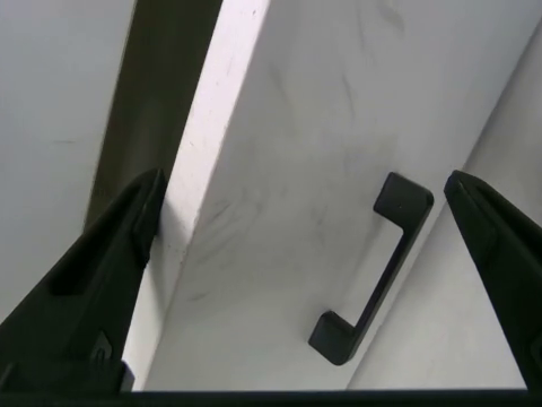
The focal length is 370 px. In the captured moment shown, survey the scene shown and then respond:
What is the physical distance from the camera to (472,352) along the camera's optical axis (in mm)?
476

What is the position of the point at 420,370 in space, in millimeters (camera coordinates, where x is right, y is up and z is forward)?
(216, -240, 521)

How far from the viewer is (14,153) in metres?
0.111

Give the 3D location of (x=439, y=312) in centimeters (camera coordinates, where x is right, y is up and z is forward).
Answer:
(23.4, -15.1, 50.2)

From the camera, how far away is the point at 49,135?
118 millimetres

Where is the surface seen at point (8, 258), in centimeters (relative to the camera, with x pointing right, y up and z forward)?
(-8.4, -1.8, 12.2)

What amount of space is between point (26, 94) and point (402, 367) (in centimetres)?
56.9

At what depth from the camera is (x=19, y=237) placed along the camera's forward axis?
0.399 ft

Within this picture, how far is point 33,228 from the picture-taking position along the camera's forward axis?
0.123 m

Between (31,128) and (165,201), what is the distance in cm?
4.7

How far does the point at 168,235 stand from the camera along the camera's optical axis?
0.108m

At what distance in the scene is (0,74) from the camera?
0.104m

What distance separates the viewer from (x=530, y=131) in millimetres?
458

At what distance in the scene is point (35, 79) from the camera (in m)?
0.112
